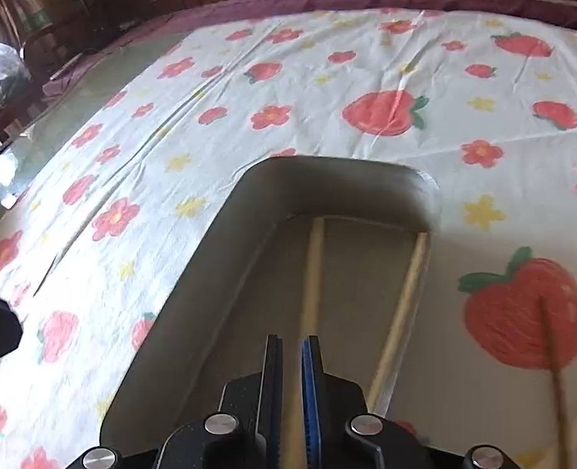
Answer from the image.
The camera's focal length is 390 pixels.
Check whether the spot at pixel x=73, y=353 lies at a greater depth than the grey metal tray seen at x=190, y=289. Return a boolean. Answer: true
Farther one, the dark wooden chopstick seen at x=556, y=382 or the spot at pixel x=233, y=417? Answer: The dark wooden chopstick seen at x=556, y=382 is deeper.
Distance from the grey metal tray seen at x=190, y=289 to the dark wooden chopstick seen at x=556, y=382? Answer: Straight line: 21.0 cm.
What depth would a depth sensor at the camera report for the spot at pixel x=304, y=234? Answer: Its depth is about 27.1 cm.
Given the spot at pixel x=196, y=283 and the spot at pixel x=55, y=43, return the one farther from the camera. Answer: The spot at pixel x=55, y=43 is farther.
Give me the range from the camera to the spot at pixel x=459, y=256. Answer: That's 22.9 cm.
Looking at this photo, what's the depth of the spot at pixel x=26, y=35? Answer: I'd say 131.0 cm.
